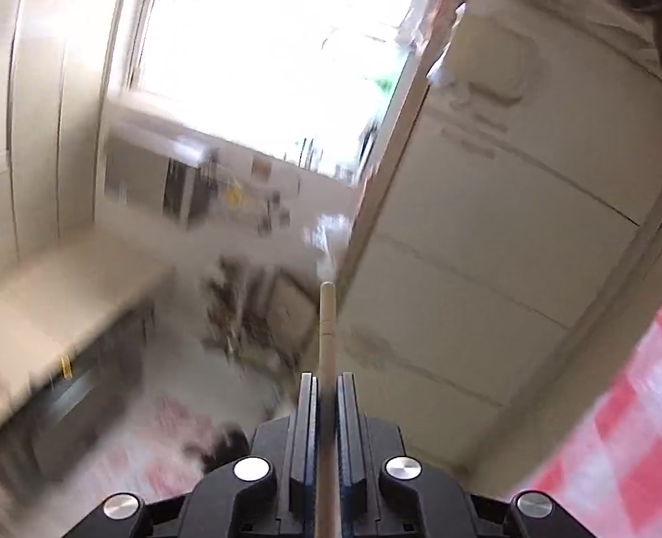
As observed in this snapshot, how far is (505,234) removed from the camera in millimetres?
1073

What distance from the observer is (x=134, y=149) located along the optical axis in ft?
5.69

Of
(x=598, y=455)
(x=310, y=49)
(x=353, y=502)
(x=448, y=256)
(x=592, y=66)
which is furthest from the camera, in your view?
(x=310, y=49)

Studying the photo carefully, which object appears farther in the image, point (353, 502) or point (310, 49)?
point (310, 49)

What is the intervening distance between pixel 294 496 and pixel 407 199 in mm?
1096

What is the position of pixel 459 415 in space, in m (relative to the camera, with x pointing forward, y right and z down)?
(1.421, 0.473, 0.535)

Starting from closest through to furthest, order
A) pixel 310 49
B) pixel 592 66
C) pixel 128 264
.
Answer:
pixel 592 66
pixel 310 49
pixel 128 264

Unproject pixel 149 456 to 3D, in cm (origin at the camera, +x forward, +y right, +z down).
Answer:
(164.1, -82.6, 84.3)

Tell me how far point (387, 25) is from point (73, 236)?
1972mm

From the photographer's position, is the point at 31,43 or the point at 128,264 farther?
the point at 128,264

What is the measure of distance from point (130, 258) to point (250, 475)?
2.27 metres

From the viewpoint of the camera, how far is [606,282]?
1.03 m

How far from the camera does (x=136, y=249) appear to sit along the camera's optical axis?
2.15m

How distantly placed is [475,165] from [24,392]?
1.76 meters

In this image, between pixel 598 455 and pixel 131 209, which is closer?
pixel 598 455

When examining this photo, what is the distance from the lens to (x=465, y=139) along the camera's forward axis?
1.00m

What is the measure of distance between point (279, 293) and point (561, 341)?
119.6cm

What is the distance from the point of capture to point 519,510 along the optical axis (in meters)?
0.06

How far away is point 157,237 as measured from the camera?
2.08m

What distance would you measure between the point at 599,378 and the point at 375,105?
1275 millimetres

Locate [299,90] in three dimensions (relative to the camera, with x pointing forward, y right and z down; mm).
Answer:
(1659, -133, -754)

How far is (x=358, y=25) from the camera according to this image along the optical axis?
1.45m

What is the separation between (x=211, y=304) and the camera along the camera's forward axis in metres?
2.03
